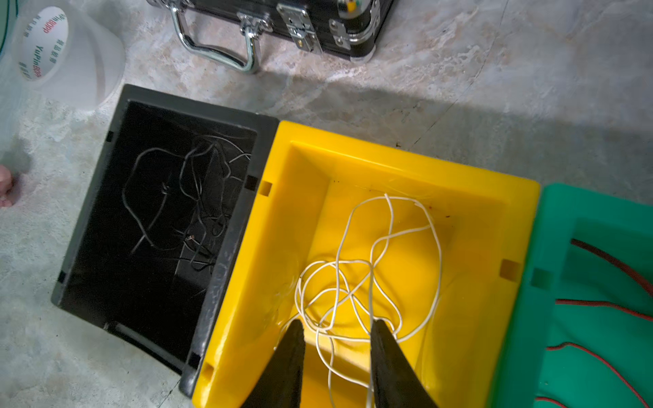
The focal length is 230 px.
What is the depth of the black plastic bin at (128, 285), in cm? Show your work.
Real span ~ 17.4 cm
Opposite edges: (123, 339), (201, 102)
Apparent span = sqrt((201 - 123)**2 + (339 - 102)**2) = 250 px
Depth = focal length * real span / apparent span = 230 * 17.4 / 250 = 16.0 cm
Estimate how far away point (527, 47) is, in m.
0.168
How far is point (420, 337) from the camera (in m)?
0.160
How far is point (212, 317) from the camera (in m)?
0.115
